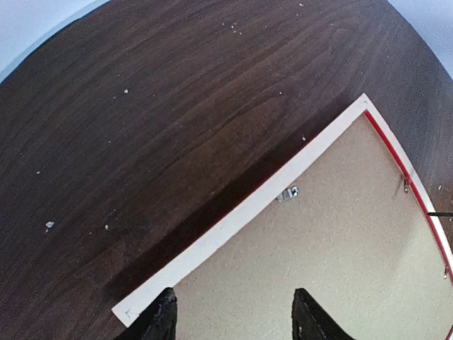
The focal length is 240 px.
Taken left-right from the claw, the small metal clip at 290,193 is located 4.8cm to the right.
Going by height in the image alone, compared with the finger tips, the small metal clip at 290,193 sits higher.
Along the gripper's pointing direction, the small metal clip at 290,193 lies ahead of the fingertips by 11.7cm.
